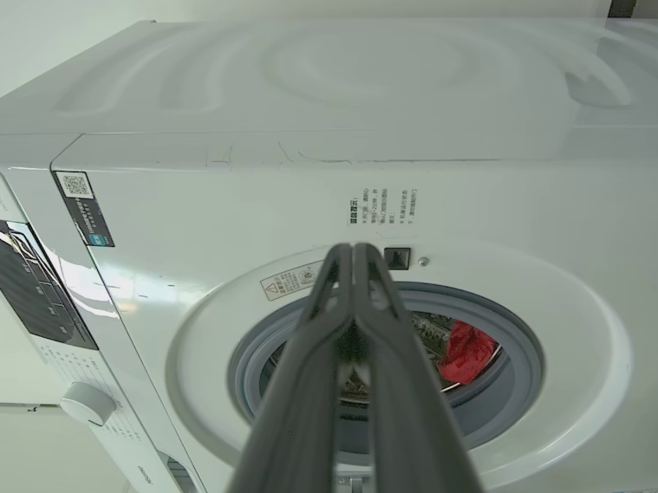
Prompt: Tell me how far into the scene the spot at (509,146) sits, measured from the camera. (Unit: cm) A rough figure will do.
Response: 29cm.

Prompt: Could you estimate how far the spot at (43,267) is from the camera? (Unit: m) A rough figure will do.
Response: 0.36m.

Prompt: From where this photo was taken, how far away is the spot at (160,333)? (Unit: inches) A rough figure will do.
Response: 16in.

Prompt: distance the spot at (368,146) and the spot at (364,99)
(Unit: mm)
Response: 97mm.

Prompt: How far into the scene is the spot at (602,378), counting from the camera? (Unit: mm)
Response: 454mm.

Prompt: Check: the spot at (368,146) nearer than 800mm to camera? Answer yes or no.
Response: Yes.

